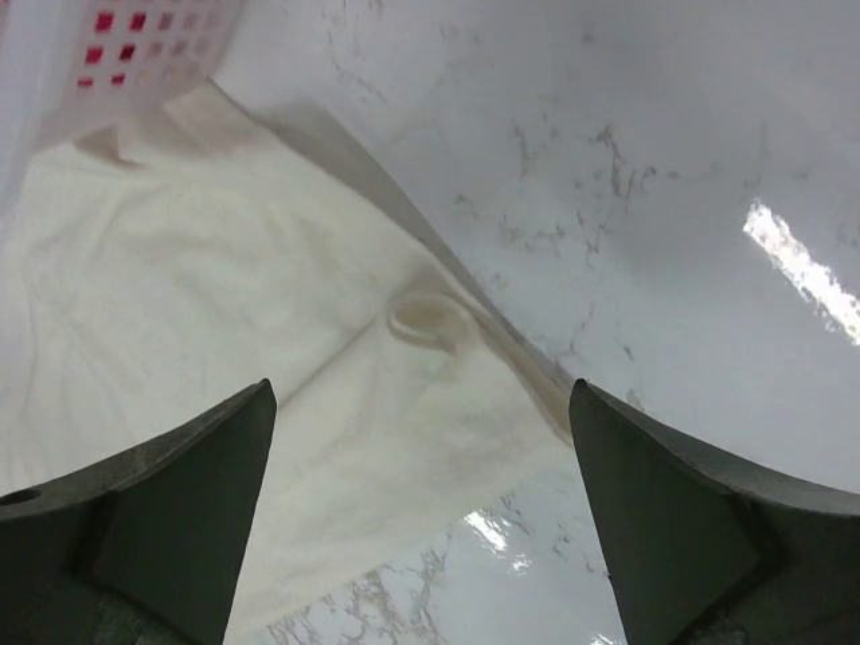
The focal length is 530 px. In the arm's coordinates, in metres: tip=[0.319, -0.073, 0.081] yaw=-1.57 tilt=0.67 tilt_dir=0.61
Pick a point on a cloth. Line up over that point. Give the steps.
Cloth: pixel (202, 296)
Spot straight below the gripper: (495, 322)
Gap right in the image ≈ -0.155 m
Gap up in the image ≈ -0.006 m (measured in the arm's xy plane; from this camera angle, the point appears above the landing spot)
Image right, in the arm's axes = (cos(yaw), sin(yaw)) = (cos(-1.57), sin(-1.57)) = (0.001, -1.000)
Image up, in the arm's axes = (-sin(yaw), cos(yaw)) = (1.000, 0.001)
Move = gap right × image right + gap up × image up = -0.155 × (0.001, -1.000) + (-0.006) × (1.000, 0.001) = (-0.006, 0.155) m
New position = tip + move = (0.319, -0.073) + (-0.006, 0.155) = (0.313, 0.082) m
Length of the move = √((-0.006)² + 0.155²) = 0.155 m
Lined up already (within 0.02 m)? 0.155 ≥ 0.02, so no
